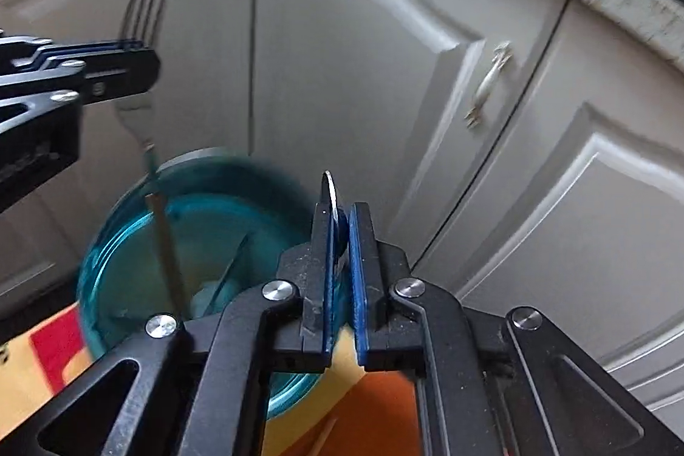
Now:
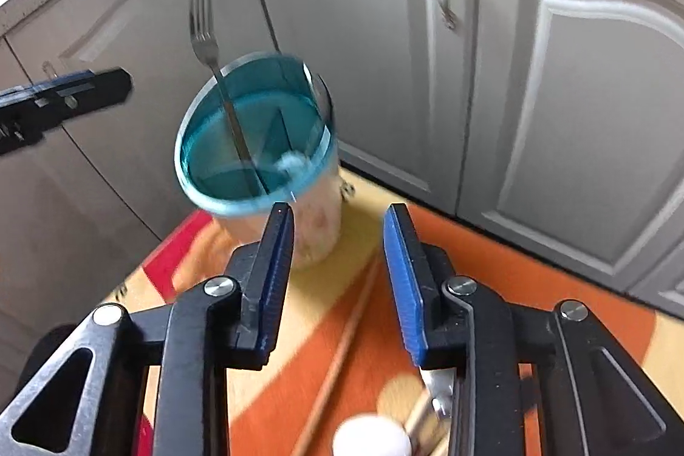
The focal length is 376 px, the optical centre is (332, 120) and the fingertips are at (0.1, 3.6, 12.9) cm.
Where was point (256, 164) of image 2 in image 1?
[191, 305]
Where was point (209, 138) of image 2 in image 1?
[128, 251]
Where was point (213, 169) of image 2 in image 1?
[128, 300]
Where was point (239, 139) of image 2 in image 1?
[169, 265]
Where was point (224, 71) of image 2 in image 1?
[165, 167]
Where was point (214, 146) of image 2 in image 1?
[133, 266]
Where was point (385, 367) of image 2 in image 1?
out of view
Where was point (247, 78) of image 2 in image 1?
[197, 173]
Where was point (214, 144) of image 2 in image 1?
[134, 262]
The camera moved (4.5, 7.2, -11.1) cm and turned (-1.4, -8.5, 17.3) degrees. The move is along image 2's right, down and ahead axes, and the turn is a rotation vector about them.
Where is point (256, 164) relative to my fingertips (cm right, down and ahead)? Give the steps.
Same point in image 1: (191, 305)
Lens distortion: too large to triangulate
Depth ≈ 29.0 cm
Right of the camera ≈ -6.0 cm
Down from the camera ≈ 3.5 cm
Offset = (right, down, depth) − fingertips = (-6.0, 3.5, 29.0) − (0.1, 3.6, 12.9) = (-6.1, -0.1, 16.1) cm
Between the fingers? no
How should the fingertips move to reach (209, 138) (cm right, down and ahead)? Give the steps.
Same point in image 1: (128, 251)
Lens distortion: too large to triangulate
Depth ≈ 28.7 cm
Right of the camera ≈ -9.8 cm
Down from the camera ≈ 1.4 cm
Offset = (right, down, depth) − fingertips = (-9.8, 1.4, 28.7) − (0.1, 3.6, 12.9) = (-9.9, -2.2, 15.8) cm
Between the fingers? no
